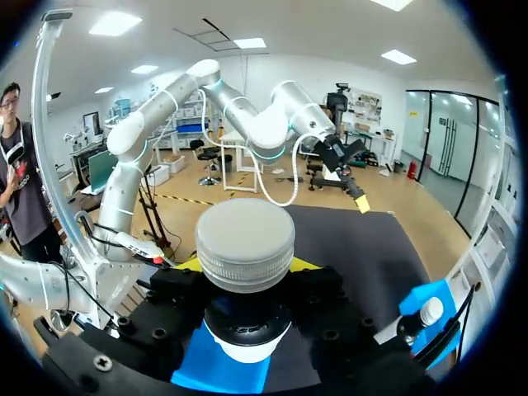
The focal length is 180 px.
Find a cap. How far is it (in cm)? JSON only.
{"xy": [245, 242], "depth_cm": 7.4}
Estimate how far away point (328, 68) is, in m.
3.09
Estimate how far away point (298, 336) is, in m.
0.25
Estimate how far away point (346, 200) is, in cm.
221.2
